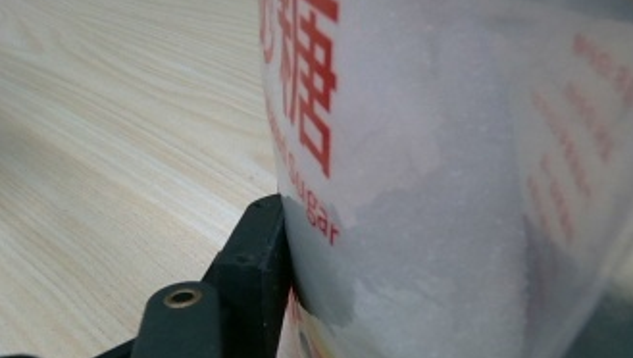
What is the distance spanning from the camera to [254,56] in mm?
307

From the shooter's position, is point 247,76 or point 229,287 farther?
point 247,76

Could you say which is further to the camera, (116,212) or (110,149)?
(110,149)

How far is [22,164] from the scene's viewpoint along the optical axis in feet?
0.700

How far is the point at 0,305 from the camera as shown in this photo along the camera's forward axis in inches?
6.02

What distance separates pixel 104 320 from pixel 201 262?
0.038 m

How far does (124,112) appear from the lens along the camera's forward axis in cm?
24.9

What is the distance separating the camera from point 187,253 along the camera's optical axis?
171mm

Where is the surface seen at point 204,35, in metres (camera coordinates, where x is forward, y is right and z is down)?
(0.334, -0.085, -0.110)

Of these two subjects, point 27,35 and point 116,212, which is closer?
point 116,212

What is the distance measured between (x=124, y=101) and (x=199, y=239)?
128mm

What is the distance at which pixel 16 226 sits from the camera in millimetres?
182

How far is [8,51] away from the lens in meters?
0.308

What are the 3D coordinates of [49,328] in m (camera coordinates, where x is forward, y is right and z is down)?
(0.146, -0.091, 0.051)

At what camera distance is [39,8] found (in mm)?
370

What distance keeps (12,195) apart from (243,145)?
0.106 meters

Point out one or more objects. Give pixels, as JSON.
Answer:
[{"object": "sugar bag", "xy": [435, 208]}]

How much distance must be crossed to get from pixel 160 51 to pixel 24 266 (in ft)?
0.636
